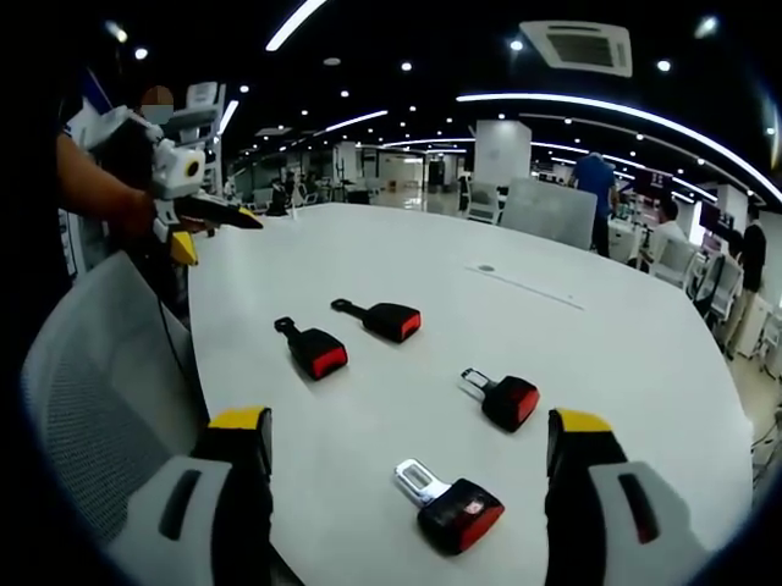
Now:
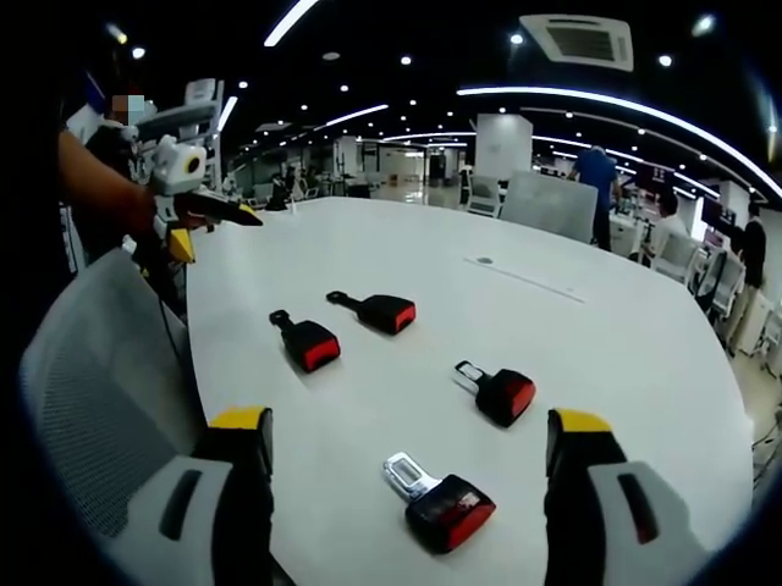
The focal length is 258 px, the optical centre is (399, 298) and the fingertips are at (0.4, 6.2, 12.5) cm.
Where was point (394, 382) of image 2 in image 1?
[401, 390]
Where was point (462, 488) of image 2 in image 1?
[473, 492]
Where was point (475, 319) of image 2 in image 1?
[479, 326]
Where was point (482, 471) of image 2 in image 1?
[488, 475]
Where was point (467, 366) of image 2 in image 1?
[472, 374]
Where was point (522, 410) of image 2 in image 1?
[527, 416]
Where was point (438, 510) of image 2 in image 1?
[451, 514]
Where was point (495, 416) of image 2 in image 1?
[501, 422]
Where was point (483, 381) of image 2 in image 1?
[488, 388]
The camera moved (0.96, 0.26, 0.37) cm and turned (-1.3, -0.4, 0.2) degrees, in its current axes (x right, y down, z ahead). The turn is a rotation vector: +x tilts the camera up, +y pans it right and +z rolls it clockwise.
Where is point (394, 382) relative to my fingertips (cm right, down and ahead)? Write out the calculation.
In image 1: (401, 390)
Lens distortion: small
With the camera's turn undone = (401, 390) rotated by (1.3, 0.4, -0.2) degrees = (403, 383)
Parallax in x = 403 - 394 = 9 px, too small to triangulate
Depth by eye ~ 26.2 cm
Right of the camera ~ -0.6 cm
Down from the camera ~ 8.9 cm
From the fingertips = (right, down, depth) - fingertips = (-0.6, 8.9, 26.2) - (0.4, 6.2, 12.5) = (-1.0, 2.7, 13.7) cm
If I closed now, would that point be between the fingertips? no
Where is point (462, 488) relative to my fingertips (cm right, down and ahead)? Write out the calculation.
In image 1: (473, 492)
Lens distortion: too large to triangulate
Depth by eye ~ 13.1 cm
Right of the camera ~ 4.1 cm
Down from the camera ~ 12.4 cm
From the fingertips = (right, down, depth) - fingertips = (4.1, 12.4, 13.1) - (0.4, 6.2, 12.5) = (3.7, 6.2, 0.6) cm
If I closed now, would that point be between the fingertips? no
